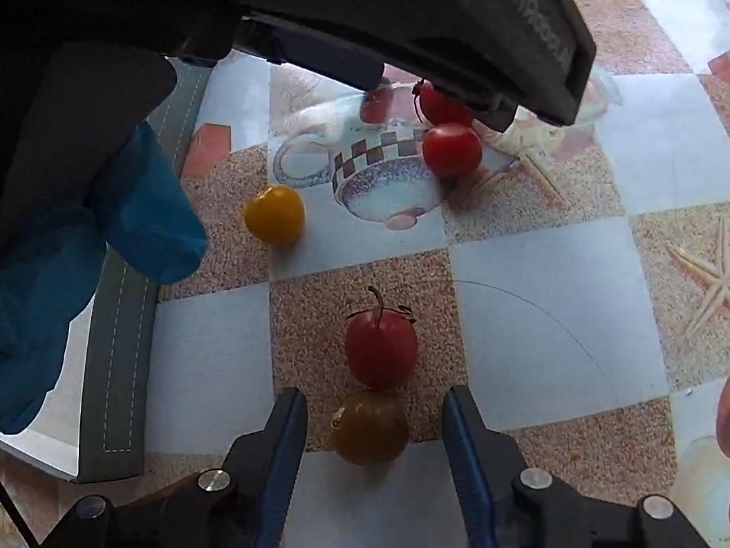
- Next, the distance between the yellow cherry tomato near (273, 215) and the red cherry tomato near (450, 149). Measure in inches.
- ~2.5 inches
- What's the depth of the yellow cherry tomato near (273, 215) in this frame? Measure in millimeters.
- ~142 millimeters
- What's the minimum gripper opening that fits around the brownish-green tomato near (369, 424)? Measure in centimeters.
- ~2.1 centimeters
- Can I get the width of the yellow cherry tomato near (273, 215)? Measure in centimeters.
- ~2.2 centimeters
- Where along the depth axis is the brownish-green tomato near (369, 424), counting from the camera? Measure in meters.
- ~0.113 meters
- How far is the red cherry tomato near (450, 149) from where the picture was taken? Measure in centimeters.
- ~13.3 centimeters
